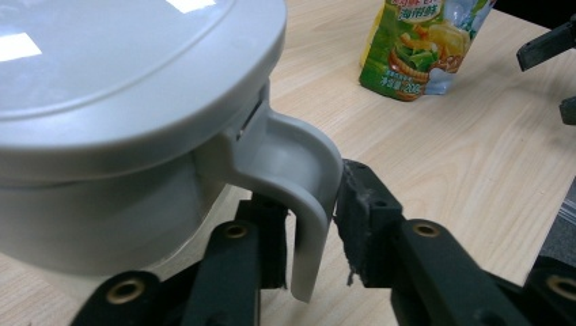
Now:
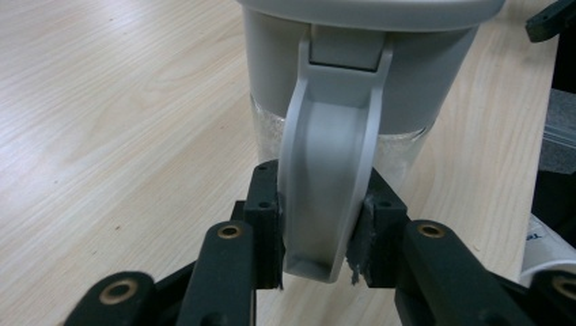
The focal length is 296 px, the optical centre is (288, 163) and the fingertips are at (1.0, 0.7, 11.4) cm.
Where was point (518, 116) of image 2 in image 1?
[529, 199]
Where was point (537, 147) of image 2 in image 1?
[541, 237]
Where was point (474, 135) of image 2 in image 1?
[476, 206]
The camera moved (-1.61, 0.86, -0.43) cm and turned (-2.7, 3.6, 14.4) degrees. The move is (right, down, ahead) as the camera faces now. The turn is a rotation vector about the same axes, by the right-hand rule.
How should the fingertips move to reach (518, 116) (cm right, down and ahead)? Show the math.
Same point in image 1: (529, 199)
Lens distortion: small
With the camera's turn undone = (529, 199) rotated by (2.7, -3.6, -14.4) degrees = (499, 128)
Shift in x = 499 - 518 = -19 px
Pixels from centre = 499 - 288 = 211 px
Depth = (focal length * move right - pixels from centre * move ahead) / shift = (296 * (-1.61) - 211 * (-0.43)) / (-19) = (-476.56 - (-90.73)) / (-19) = -385.83 / (-19) = 20.3 cm
Right of the camera ~ 16.0 cm
Down from the camera ~ -3.3 cm
From the fingertips = (right, down, depth) - fingertips = (16.0, -3.3, 20.3) - (1.0, 0.7, 11.4) = (15.0, -4.0, 8.9) cm
Would the fingertips close on that exact spot? no
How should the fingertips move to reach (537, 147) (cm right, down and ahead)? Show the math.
Same point in image 1: (541, 237)
Lens distortion: small
With the camera's turn undone = (541, 237) rotated by (2.7, -3.6, -14.4) degrees = (517, 160)
Shift in x = 517 - 537 = -20 px
Pixels from centre = 517 - 288 = 229 px
Depth = (focal length * move right - pixels from centre * move ahead) / shift = (296 * (-1.61) - 229 * (-0.43)) / (-20) = (-476.56 - (-98.47)) / (-20) = -378.09 / (-20) = 18.9 cm
Right of the camera ~ 16.1 cm
Down from the camera ~ -1.0 cm
From the fingertips = (right, down, depth) - fingertips = (16.1, -1.0, 18.9) - (1.0, 0.7, 11.4) = (15.1, -1.7, 7.5) cm
Would the fingertips close on that exact spot? no
